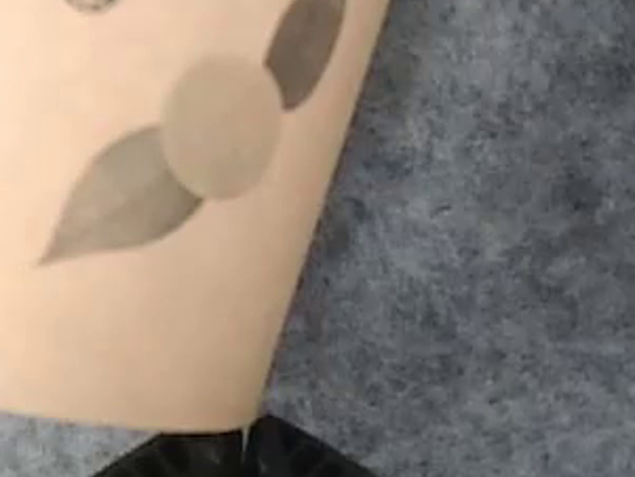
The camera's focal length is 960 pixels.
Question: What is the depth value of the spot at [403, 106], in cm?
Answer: Roughly 14 centimeters

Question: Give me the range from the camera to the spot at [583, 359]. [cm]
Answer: Roughly 14 centimeters

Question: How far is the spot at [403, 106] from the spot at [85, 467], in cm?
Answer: Roughly 7 centimeters

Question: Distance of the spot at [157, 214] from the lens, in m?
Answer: Roughly 0.09 meters

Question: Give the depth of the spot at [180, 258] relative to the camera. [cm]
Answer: Roughly 9 centimeters

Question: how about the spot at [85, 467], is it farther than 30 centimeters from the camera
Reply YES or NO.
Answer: NO

